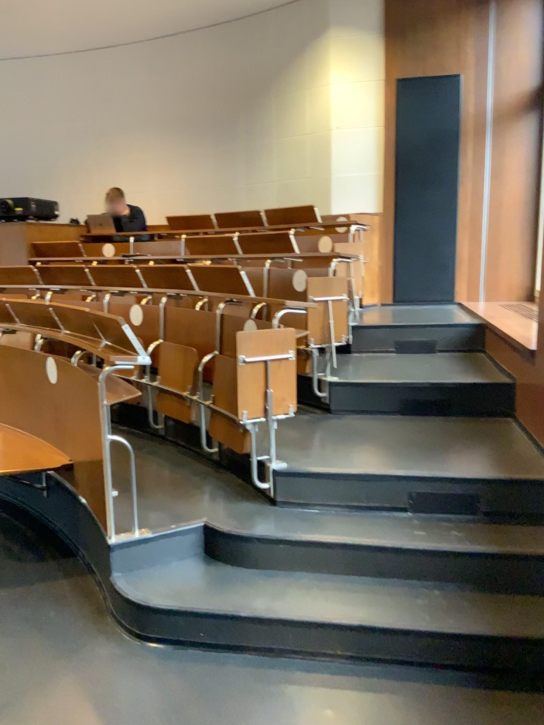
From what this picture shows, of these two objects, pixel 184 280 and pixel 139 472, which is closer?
pixel 139 472

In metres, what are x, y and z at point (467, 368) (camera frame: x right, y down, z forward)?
(1.31, 0.09, 4.03)

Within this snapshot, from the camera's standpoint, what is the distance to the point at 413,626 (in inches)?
85.3

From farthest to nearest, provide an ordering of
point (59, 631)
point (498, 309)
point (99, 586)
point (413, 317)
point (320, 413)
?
point (413, 317)
point (498, 309)
point (320, 413)
point (99, 586)
point (59, 631)

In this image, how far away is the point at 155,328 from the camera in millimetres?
3941

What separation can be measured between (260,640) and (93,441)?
1.24 m

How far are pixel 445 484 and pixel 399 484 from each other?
0.65ft

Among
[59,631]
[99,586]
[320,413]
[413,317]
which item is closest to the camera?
[59,631]

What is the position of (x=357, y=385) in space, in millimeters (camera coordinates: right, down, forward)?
(534, 190, 3734)

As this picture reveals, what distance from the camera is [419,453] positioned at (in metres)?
3.06

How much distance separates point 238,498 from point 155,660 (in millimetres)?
883

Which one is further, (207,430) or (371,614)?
(207,430)

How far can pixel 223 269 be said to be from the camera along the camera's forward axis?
157 inches

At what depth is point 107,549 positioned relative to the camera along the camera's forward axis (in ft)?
9.01

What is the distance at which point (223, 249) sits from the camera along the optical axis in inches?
191

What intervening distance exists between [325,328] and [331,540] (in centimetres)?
136

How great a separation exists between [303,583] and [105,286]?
2.86 meters

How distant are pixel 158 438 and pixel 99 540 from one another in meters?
0.88

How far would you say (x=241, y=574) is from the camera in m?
2.52

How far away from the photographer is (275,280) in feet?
12.4

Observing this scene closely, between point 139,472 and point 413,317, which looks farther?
point 413,317

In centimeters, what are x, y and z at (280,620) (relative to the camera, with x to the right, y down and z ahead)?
(4, 99, 224)

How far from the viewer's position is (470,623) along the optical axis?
2.17 m
